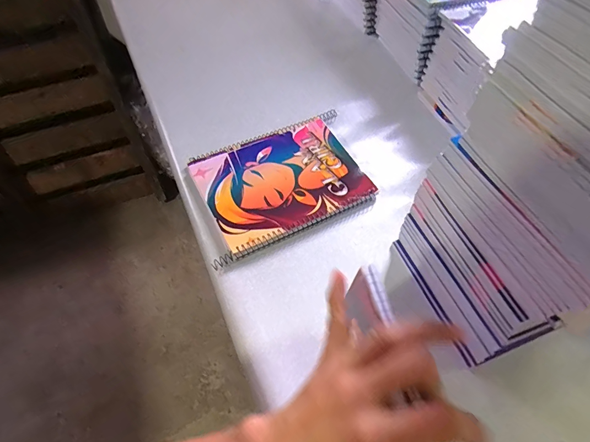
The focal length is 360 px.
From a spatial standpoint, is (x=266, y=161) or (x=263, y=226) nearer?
(x=263, y=226)

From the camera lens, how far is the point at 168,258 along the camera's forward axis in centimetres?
130.3

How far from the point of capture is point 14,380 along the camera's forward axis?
3.542 feet

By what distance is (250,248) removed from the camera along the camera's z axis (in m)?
0.400

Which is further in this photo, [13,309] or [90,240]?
[90,240]

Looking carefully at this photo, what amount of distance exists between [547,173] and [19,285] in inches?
61.56

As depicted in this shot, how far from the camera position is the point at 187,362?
111.4cm

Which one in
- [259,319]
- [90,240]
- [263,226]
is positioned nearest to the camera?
[259,319]

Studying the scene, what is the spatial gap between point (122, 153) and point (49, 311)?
0.582 metres

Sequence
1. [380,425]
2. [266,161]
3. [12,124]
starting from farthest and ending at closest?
[12,124]
[266,161]
[380,425]

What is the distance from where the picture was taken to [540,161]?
216 mm

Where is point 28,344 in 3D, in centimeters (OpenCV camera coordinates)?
(-84.5, 39.2, 113.3)

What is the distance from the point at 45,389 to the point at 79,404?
120mm

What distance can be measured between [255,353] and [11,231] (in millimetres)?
1393

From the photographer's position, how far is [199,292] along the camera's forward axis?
1222 mm

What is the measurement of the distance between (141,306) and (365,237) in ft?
3.368

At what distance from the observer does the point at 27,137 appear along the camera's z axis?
1149mm

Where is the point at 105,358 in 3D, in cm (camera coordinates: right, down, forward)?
(-59.9, 43.4, 112.6)

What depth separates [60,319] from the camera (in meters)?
1.175

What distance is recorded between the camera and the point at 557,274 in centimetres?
23.2

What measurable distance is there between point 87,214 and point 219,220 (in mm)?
1170

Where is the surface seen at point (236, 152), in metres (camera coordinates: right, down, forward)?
(-0.078, -0.091, 0.477)

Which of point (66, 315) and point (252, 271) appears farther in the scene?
point (66, 315)
